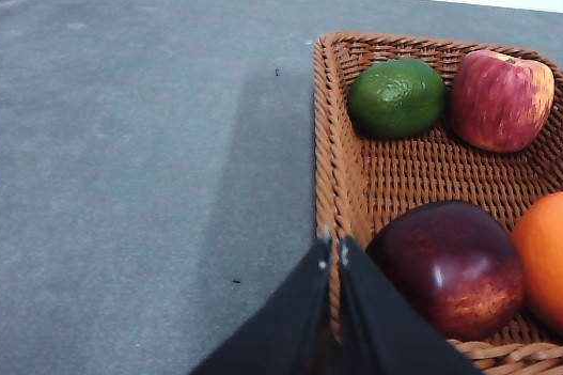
Q: need width of the red apple at pixel (502, 93)
Report lengths in centimetres.
A: 6.7 cm
Q: What is the Euclidean distance between the basket at pixel (370, 178) and the red apple at pixel (502, 93)? Report lengths in centimetres.
A: 10.6 cm
Q: What's the distance from my viewpoint to the red apple at pixel (502, 93)? Report lengths in centimetres.
A: 32.8 cm
